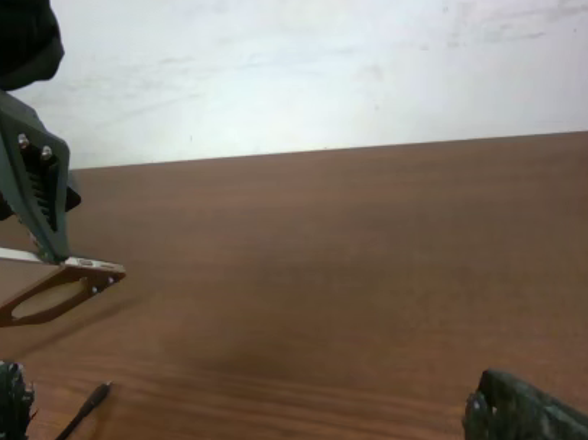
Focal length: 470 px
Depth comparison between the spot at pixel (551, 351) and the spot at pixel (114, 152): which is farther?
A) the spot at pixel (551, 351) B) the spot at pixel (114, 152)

B

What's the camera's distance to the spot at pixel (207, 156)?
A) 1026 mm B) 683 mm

B

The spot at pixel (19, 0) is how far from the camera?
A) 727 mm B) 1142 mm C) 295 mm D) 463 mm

C

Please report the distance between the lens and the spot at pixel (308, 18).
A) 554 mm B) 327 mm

A

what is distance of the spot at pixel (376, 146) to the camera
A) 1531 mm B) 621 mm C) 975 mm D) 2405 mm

B

